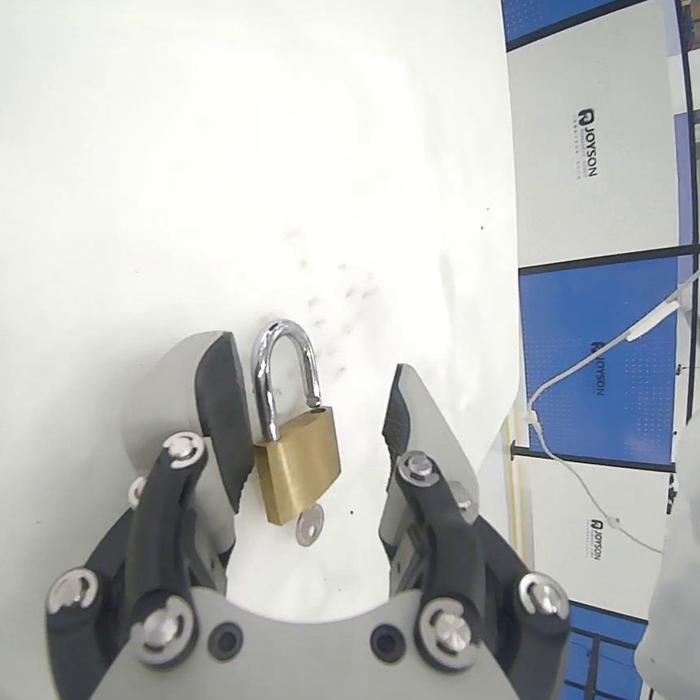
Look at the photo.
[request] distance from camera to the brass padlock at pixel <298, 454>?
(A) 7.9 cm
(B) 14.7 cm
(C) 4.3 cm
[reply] (B) 14.7 cm
